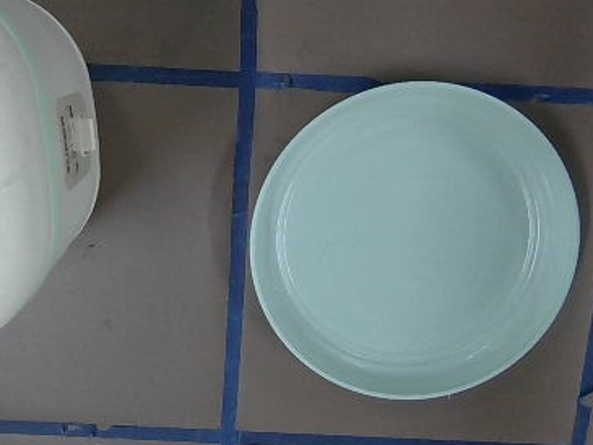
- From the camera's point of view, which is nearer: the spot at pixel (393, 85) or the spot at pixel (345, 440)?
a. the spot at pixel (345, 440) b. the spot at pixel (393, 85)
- b. the spot at pixel (393, 85)
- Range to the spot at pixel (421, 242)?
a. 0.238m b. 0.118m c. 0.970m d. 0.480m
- d. 0.480m
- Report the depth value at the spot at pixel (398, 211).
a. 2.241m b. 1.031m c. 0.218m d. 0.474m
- d. 0.474m
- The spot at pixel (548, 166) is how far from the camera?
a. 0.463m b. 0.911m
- a. 0.463m
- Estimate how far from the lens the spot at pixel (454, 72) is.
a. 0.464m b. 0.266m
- a. 0.464m
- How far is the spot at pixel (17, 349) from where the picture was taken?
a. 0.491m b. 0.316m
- a. 0.491m
